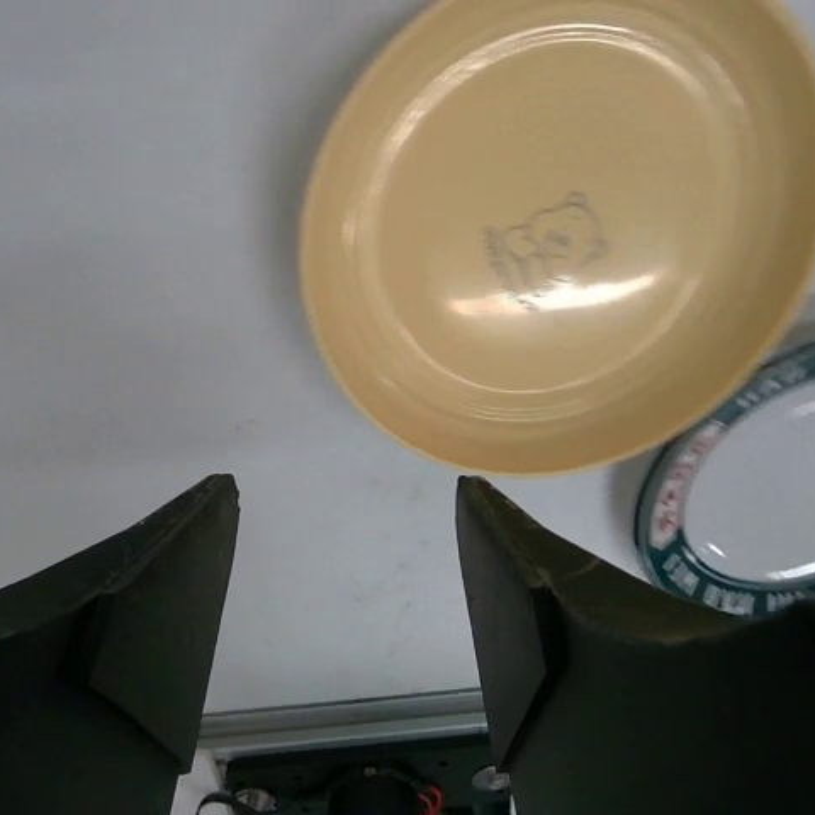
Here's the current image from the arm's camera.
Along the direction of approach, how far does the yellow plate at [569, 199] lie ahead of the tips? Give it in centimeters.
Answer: Approx. 14.2 cm.
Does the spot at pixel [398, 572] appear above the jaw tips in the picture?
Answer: No.
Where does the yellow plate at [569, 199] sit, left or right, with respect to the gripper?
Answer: Hmm, right.
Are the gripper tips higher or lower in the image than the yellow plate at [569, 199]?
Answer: The gripper tips are lower in the image.
